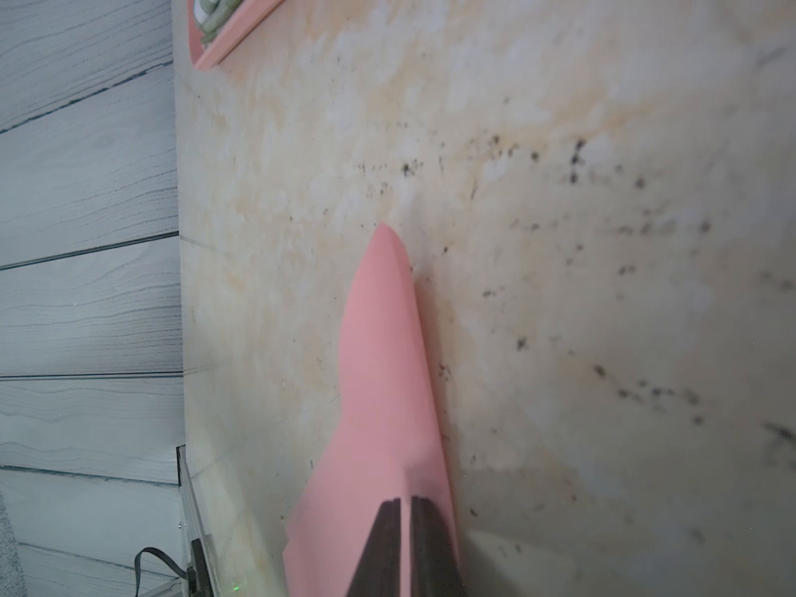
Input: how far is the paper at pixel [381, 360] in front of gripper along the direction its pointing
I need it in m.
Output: 0.022
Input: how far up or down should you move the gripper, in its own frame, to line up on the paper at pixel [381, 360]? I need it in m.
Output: 0.032 up
